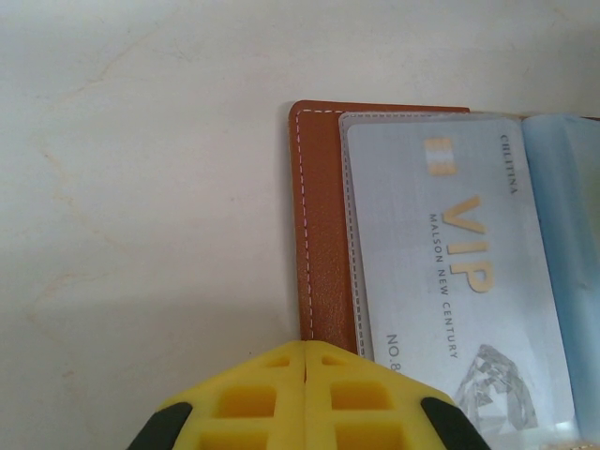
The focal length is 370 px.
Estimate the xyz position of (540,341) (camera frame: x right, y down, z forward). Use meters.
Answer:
(0.064, 0.031, 0.097)

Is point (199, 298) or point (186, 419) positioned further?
point (199, 298)

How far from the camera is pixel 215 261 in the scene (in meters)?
0.10

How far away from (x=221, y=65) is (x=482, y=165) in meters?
0.08

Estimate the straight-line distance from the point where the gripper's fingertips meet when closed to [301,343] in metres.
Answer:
0.008

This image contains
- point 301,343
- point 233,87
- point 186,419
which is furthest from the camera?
point 233,87

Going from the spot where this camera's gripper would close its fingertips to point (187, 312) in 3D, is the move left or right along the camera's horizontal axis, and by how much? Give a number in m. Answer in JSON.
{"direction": "left", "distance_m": 0.031}

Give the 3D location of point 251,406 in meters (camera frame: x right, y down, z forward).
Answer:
(-0.010, 0.036, 0.072)

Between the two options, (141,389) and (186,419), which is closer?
(186,419)

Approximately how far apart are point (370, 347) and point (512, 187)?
0.201ft

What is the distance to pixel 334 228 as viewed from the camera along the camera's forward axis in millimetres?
97

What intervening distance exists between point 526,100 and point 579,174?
0.120ft

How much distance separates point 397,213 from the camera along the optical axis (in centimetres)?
9.8

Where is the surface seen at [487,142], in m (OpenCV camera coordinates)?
(0.055, -0.024, 0.107)

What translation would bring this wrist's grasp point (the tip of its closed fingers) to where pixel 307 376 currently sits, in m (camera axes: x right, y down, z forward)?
(0.000, -0.005, -0.022)

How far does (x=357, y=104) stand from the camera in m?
0.11

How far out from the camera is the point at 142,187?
0.323 ft

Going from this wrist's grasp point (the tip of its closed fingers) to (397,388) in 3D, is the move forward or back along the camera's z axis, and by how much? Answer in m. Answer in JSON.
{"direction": "back", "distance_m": 0.027}

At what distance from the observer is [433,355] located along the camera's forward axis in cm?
9.3

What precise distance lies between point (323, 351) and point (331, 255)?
0.02m

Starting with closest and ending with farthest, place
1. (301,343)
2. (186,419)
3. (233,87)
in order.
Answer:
(186,419) → (301,343) → (233,87)

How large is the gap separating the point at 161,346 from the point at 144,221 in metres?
0.03

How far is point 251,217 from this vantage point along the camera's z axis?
0.336 feet

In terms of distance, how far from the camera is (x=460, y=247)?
0.324 feet

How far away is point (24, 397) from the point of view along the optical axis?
8.5 centimetres

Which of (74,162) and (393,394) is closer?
(393,394)

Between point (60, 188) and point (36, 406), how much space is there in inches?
2.06
